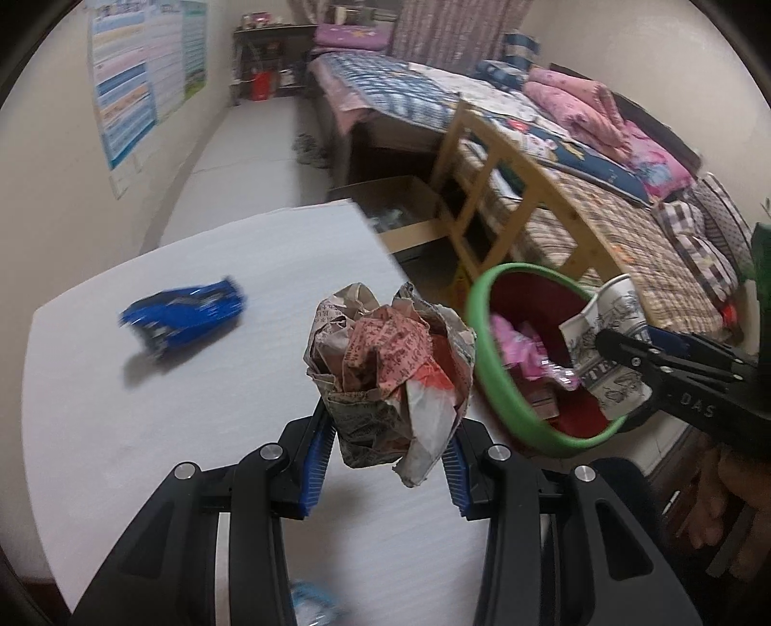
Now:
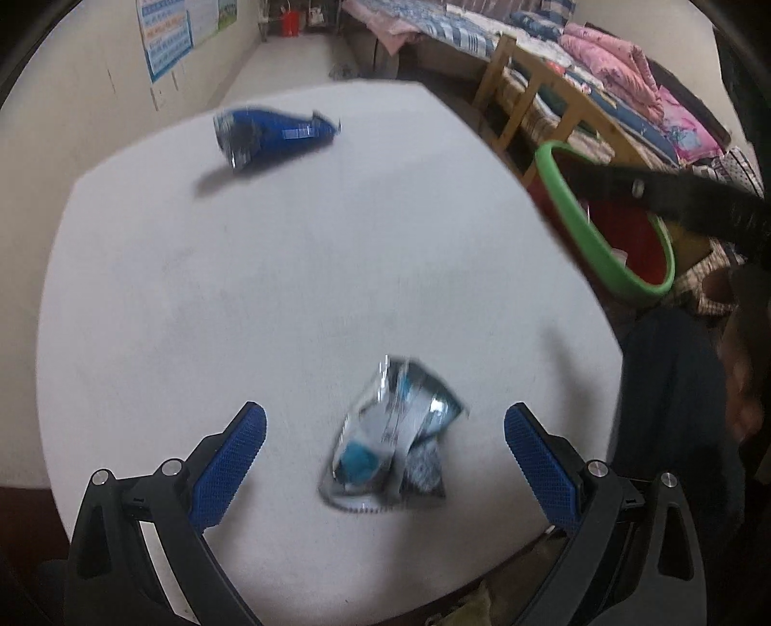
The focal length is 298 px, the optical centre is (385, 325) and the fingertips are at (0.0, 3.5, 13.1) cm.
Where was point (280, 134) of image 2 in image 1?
[186, 323]
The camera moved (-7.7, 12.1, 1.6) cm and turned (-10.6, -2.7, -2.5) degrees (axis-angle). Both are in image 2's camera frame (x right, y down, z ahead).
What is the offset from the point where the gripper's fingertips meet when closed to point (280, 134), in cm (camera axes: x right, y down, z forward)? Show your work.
In image 1: (186, 323)
Lens distortion: too large to triangulate
Depth by eye ~ 20.6 cm
Right of the camera ~ -9.1 cm
Down from the camera ~ -16.5 cm
From the fingertips = (right, down, depth) - fingertips = (-9.1, -16.5, 20.6) - (0.0, 3.5, 13.1) = (-9.1, -20.0, 7.5) cm
Would the fingertips close on that exact spot? no
